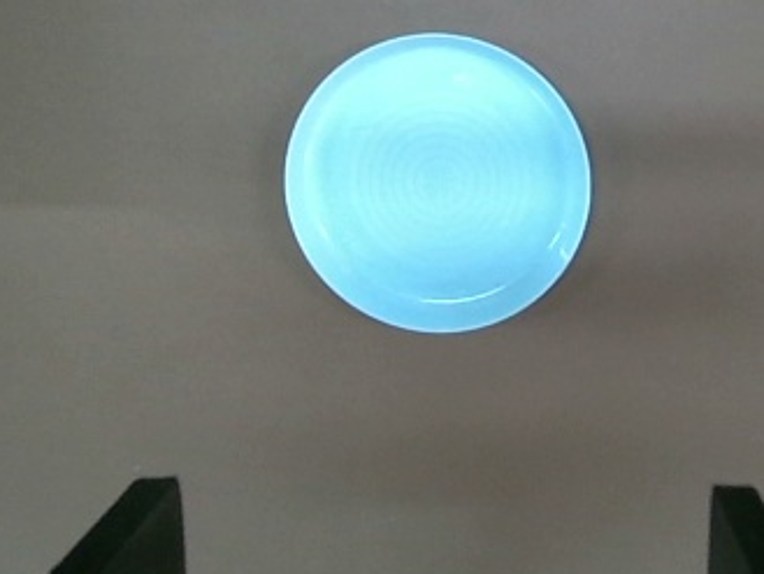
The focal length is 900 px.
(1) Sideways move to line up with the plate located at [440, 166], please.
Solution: Left: 3.1 centimetres
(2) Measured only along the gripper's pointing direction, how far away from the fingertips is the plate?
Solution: 39.1 centimetres
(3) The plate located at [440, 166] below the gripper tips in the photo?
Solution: No
